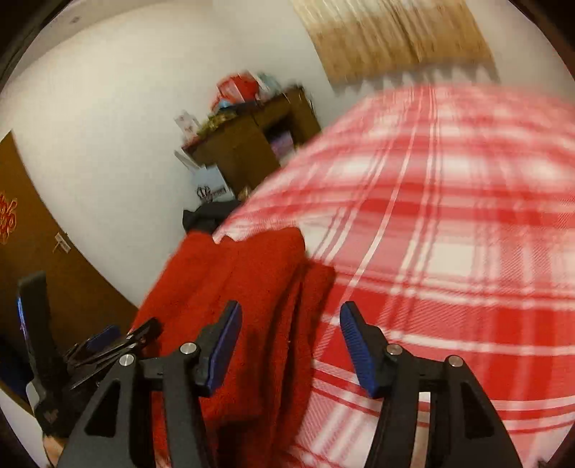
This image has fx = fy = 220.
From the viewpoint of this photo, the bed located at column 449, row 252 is 146 millimetres away.
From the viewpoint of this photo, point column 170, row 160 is 1543 millimetres away.
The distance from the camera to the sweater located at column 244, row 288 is 184 millimetres.
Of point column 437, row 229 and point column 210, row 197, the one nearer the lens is point column 437, row 229.
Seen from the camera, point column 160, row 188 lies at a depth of 1518 millimetres.
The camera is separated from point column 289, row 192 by 335 millimetres.
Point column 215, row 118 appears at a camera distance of 1298 millimetres.
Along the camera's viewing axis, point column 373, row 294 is 156 millimetres out.
